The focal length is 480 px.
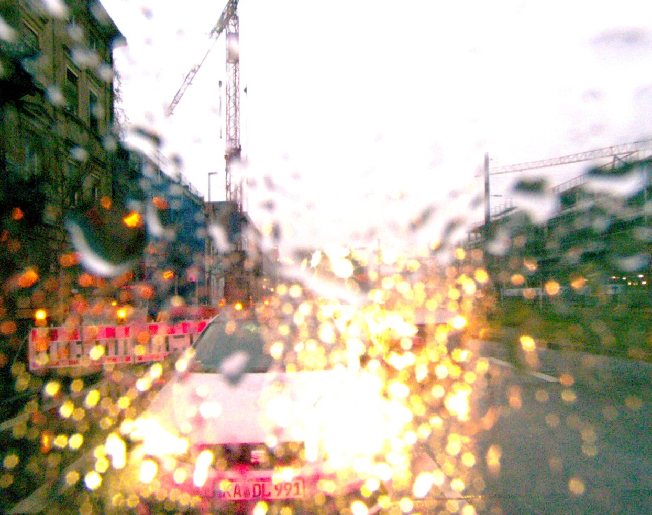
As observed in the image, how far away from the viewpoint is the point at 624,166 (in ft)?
238

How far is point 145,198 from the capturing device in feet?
79.4

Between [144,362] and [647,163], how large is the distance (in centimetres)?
7647

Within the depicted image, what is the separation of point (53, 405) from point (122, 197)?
1599 cm

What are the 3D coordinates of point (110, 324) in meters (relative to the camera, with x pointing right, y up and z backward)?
(-8.44, -2.64, -17.87)

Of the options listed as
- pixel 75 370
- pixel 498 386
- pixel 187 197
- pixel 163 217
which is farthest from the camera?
pixel 187 197

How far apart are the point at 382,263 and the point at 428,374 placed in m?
58.6

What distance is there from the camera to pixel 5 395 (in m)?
8.04

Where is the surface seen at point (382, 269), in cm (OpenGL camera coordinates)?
(713, -188, -6334)

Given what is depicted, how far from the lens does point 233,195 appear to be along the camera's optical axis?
3856 cm

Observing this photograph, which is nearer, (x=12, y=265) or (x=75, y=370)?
(x=75, y=370)

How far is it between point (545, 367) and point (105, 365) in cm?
957

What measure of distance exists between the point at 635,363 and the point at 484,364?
290 centimetres

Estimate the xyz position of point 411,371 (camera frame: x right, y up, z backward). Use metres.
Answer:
(1.81, -2.50, -10.21)

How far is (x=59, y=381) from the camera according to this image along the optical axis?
9.69m

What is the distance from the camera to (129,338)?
1061 cm

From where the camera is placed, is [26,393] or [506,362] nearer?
[26,393]

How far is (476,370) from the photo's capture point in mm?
9894

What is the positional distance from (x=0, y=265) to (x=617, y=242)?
79.8m

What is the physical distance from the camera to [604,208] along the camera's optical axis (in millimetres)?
74727

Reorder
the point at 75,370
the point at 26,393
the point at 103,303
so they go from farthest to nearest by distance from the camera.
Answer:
the point at 103,303 > the point at 75,370 > the point at 26,393

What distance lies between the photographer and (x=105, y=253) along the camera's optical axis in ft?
73.8
